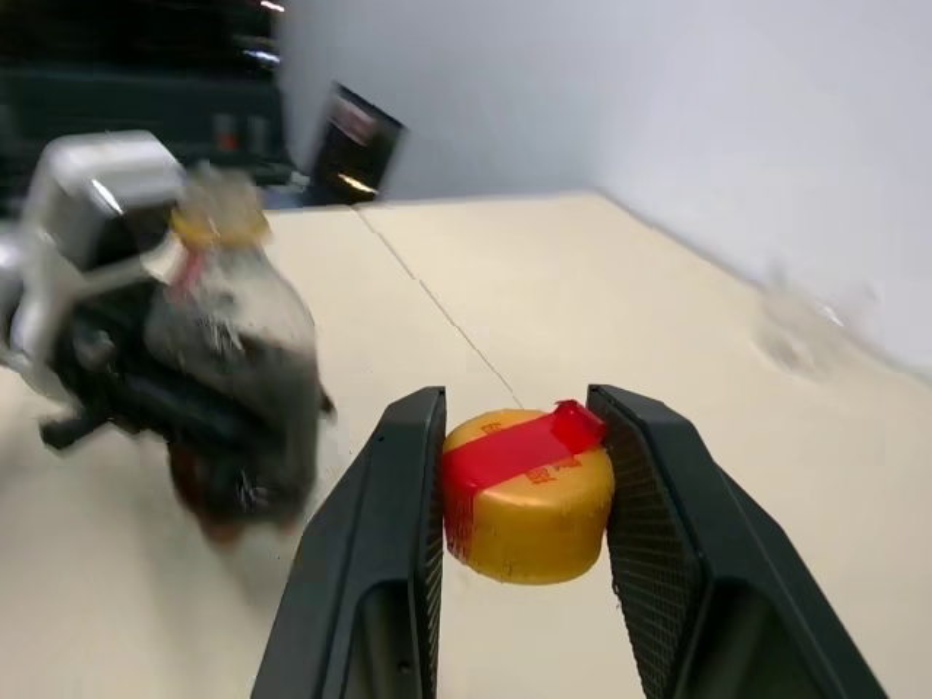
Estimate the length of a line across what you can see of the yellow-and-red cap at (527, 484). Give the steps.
Real span ≈ 2.6 cm
Opposite edges: (525, 409), (531, 584)
Span in pixels = √((531 - 525)² + (584 - 409)²) = 175 px
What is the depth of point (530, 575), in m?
0.081
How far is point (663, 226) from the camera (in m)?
0.786
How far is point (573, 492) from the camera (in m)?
0.078
